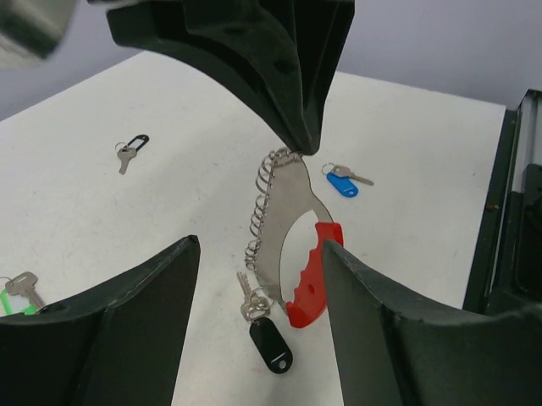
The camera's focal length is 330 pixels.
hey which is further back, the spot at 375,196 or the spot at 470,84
spot at 470,84
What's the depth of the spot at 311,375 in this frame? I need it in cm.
25.5
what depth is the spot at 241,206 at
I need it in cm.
38.3
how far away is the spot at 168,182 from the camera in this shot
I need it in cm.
41.9
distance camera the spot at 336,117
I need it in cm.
50.8
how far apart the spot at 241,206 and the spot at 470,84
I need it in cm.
46.8
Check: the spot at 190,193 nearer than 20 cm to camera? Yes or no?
No.
